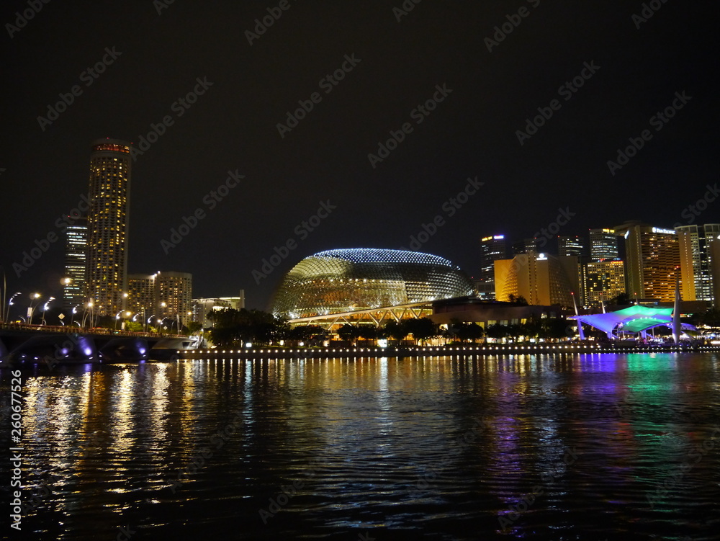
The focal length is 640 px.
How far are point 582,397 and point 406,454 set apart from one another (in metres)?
17.7

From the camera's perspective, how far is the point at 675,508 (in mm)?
11891

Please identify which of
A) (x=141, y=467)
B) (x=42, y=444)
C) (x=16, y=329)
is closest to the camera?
(x=141, y=467)

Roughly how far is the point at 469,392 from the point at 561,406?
23.8ft

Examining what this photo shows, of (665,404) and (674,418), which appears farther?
(665,404)

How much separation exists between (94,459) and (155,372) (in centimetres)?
4375

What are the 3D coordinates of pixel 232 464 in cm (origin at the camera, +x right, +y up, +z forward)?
(-318, -482, 1600)

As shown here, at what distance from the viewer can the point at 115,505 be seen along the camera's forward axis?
12391 millimetres

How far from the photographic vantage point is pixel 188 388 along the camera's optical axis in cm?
3969

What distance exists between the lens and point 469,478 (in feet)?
46.5

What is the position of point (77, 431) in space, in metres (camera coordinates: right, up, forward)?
(-9.37, -5.35, 21.33)

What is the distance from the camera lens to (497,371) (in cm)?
5509

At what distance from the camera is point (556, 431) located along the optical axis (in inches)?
821

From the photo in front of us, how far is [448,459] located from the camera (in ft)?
53.1

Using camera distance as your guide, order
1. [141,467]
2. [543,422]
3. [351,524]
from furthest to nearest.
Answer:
1. [543,422]
2. [141,467]
3. [351,524]

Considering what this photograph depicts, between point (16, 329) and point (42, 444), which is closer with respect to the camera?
point (42, 444)

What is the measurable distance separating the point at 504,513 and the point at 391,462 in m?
4.46

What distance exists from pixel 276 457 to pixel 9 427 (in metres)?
11.5

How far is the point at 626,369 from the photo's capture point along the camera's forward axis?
55.9 m

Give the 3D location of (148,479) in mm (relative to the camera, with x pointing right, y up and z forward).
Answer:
(-4742, -4685, 14430)

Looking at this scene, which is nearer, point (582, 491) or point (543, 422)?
point (582, 491)

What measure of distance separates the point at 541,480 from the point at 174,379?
38.6m

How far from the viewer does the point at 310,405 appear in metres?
28.7
